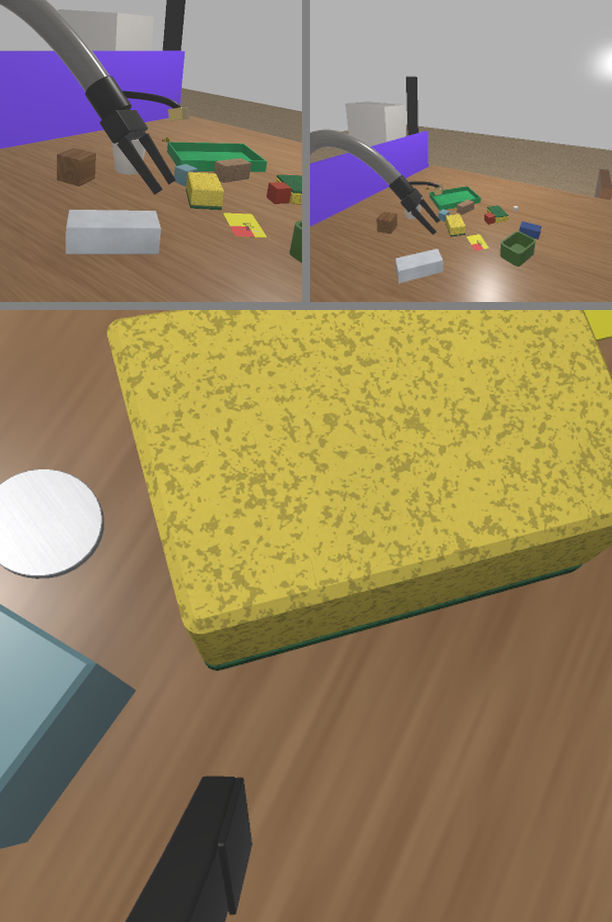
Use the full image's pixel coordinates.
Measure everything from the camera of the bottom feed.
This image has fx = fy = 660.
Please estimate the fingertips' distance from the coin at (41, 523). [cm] Something like 11.4 cm.
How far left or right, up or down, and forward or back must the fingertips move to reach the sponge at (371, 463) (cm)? 2.7 cm left, 5.9 cm up and 2.4 cm forward in the gripper frame.
